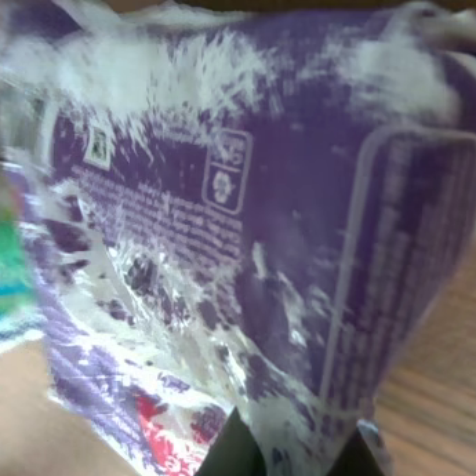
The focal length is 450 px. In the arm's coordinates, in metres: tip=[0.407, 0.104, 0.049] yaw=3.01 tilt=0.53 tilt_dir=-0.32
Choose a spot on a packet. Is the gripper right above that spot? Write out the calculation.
Packet: at (264, 159)
Where the gripper would land: (374, 308)
Error right in the picture: about -0.006 m
Error up in the picture: about 0.052 m
Picture right, in the arm's axes = (cos(yaw), sin(yaw)) = (cos(3.01), sin(3.01)) = (-0.991, 0.131)
Picture up, in the arm's axes = (-sin(yaw), cos(yaw)) = (-0.131, -0.991)
Move = error right * picture right + error up * picture up = -0.006 * (-0.991, 0.131) + 0.052 * (-0.131, -0.991) = (-0.001, -0.052) m
Target = tip + move = (0.407, 0.104) + (-0.001, -0.052) = (0.406, 0.052) m
Distance to move = sqrt((-0.001)^2 + (-0.052)^2) = 0.052 m
Lined up (within 0.02 m)? 0.052 >= 0.02, so no
